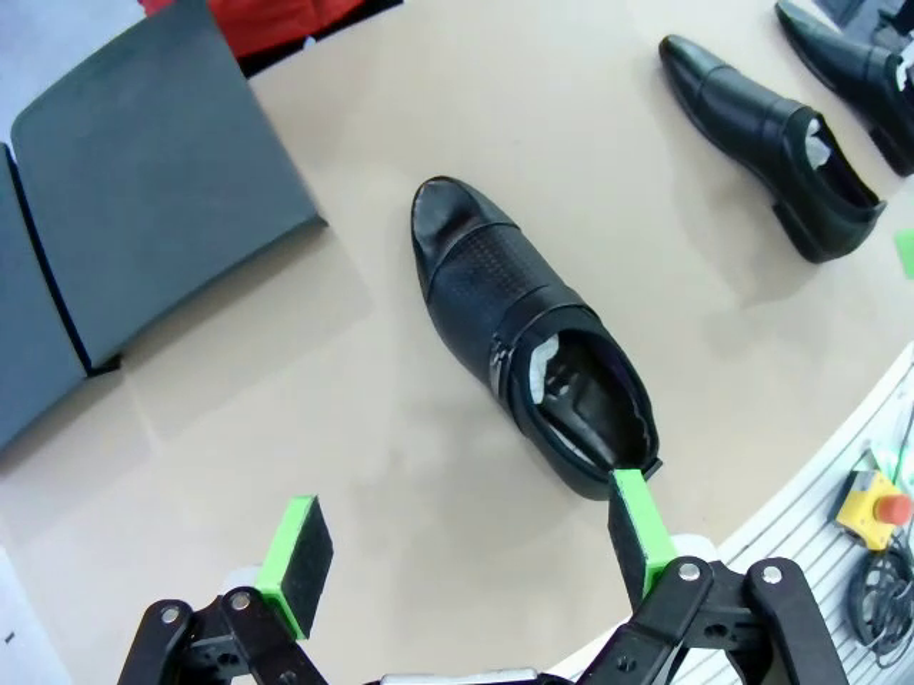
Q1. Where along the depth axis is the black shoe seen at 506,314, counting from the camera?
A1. The z-distance from the camera to the black shoe seen at 506,314 is 33cm.

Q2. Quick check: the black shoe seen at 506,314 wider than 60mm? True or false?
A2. True.

